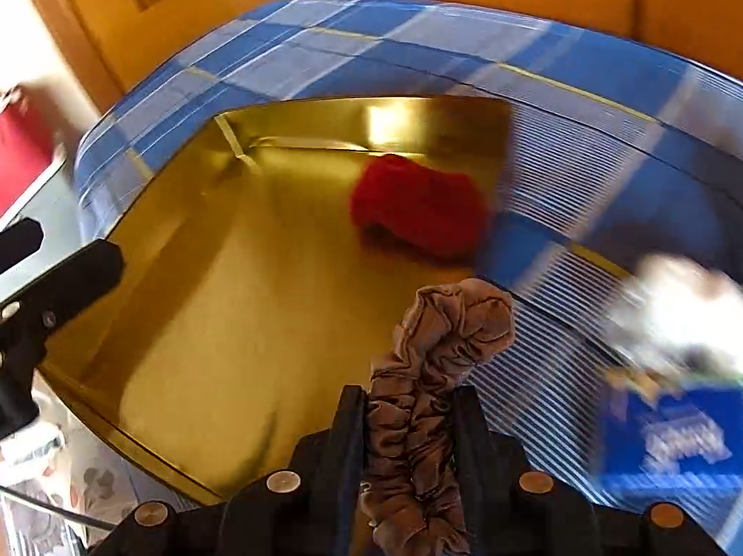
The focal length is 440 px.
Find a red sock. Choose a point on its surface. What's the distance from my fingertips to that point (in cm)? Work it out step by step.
Where the fingertips would meet: pixel (411, 403), depth ≈ 12.9 cm
Red sock: pixel (417, 210), depth ≈ 25.6 cm
Ahead = object depth − fingertip depth = 25.6 − 12.9 = 12.7 cm
Right of the fingertips ≈ 0.5 cm
Down from the fingertips ≈ -7.9 cm
Total distance = √(ahead² + right² + down²) = √(12.7² + 0.5² + (-7.9)²) = 15.0 cm
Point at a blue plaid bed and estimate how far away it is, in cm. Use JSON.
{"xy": [560, 155], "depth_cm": 29.1}
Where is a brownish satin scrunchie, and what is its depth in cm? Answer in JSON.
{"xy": [429, 417], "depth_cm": 11.5}
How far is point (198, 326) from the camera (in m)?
0.275
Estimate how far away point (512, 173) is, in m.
0.292
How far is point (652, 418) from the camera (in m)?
0.158
